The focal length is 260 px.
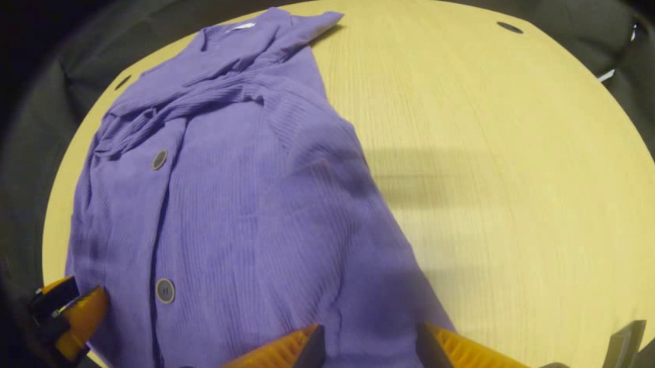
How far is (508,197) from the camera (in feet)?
0.489

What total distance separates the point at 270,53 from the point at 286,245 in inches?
9.05

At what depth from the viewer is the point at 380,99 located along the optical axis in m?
0.211

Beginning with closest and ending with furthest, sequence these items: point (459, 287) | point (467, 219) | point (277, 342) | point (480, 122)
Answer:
point (277, 342) < point (459, 287) < point (467, 219) < point (480, 122)

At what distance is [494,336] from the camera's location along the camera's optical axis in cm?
10.4

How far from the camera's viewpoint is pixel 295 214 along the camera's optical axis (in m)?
0.153

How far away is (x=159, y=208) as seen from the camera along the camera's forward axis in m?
0.183

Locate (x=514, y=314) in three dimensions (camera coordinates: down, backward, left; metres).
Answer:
(0.095, -0.108, -0.122)

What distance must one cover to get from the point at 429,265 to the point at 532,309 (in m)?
0.091

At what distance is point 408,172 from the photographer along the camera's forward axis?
0.562 feet

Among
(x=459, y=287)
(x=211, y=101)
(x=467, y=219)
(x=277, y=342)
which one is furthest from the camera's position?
(x=211, y=101)

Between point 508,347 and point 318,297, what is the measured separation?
137mm

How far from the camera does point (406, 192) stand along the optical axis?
0.538 ft

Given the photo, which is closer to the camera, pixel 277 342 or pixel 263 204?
pixel 277 342

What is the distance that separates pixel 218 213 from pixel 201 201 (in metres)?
0.023

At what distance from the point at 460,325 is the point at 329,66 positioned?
0.962ft

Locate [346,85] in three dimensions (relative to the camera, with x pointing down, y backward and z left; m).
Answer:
(-0.110, -0.227, -0.015)

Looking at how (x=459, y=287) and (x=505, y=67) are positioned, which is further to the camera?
(x=505, y=67)

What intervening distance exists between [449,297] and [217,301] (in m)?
0.155

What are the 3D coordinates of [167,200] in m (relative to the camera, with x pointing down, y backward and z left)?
(0.009, -0.189, 0.144)

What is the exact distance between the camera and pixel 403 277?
0.131 meters

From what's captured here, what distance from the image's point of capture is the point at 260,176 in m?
0.180
